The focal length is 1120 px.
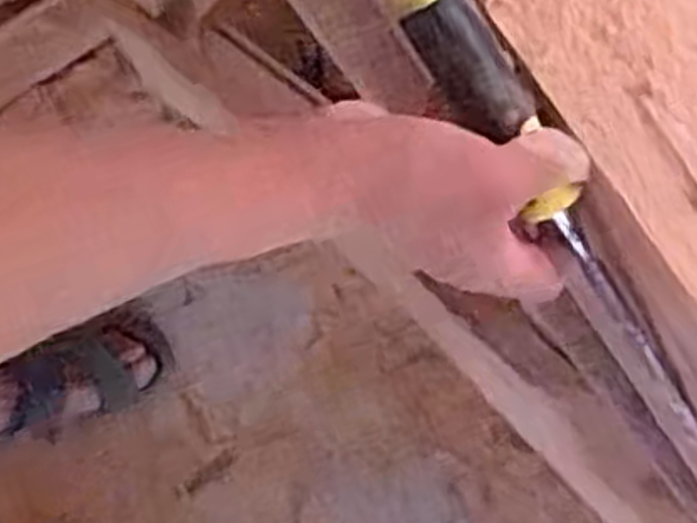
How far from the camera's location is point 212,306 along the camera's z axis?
1.300 metres

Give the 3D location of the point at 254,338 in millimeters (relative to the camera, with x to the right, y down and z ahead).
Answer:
(-106, 86, 1294)

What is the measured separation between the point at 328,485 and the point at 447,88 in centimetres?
84.0

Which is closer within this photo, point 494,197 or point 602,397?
point 494,197

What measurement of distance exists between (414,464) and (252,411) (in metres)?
0.188

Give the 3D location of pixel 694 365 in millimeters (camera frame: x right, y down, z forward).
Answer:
(152, 45, 488)

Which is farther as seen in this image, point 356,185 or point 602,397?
point 602,397

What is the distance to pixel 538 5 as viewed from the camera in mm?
495

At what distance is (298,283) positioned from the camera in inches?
51.53

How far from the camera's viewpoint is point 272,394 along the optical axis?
4.196 feet

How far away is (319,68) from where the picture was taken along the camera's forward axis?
4.452ft

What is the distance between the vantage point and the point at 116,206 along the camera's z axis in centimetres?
39.9

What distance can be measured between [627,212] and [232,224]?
0.172 m

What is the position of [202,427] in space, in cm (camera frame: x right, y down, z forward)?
(-15.9, 18.0, 126.2)

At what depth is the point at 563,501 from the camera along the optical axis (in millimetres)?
1209

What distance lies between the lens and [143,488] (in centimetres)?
124.2

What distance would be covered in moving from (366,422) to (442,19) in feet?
2.808

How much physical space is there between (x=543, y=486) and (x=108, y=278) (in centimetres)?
90.5

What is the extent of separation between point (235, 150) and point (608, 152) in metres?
0.165

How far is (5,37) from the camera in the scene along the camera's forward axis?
131.8cm
